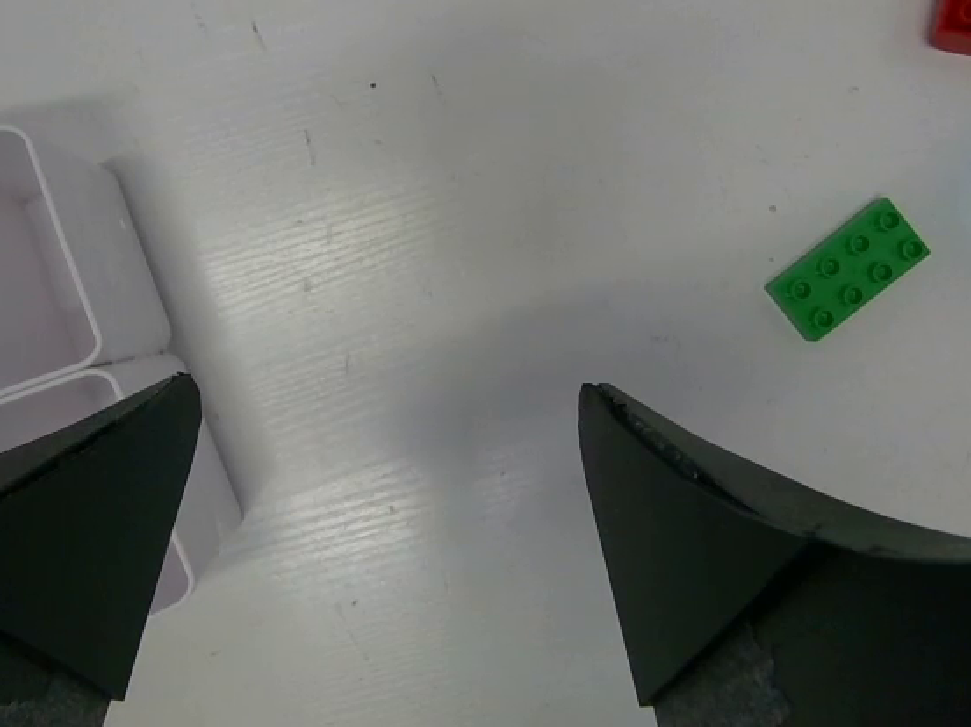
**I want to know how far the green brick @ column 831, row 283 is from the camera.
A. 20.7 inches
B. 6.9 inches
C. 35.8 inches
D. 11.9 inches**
D.

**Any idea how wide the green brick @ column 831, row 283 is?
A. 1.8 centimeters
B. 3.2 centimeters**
B.

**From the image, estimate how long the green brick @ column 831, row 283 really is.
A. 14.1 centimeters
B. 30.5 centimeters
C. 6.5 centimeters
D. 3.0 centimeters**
C.

